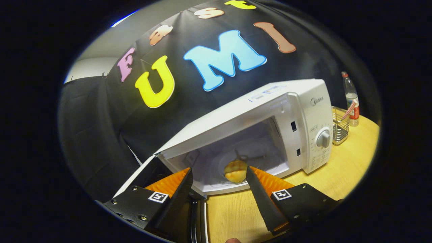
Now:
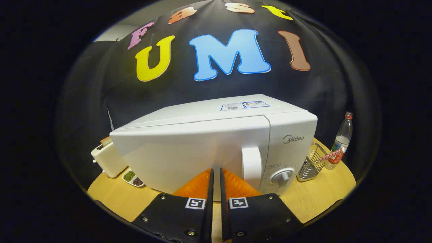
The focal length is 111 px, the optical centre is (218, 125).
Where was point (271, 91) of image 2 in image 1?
[276, 79]
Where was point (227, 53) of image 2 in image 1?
[223, 57]
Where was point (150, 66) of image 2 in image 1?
[155, 91]
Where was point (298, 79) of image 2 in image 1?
[292, 60]
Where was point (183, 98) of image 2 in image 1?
[201, 110]
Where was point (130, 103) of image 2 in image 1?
[149, 130]
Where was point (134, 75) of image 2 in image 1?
[142, 104]
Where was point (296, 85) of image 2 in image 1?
[293, 67]
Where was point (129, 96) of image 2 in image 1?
[145, 125]
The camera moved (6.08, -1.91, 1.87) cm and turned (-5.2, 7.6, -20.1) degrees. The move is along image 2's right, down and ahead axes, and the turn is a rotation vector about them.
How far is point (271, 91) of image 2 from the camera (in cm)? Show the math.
In image 1: (276, 79)
Lens distortion: too large to triangulate
Depth by eye ≈ 41.9 cm
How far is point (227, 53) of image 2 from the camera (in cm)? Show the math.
In image 1: (223, 57)
Lens distortion: too large to triangulate
Depth by eye ≈ 38.0 cm
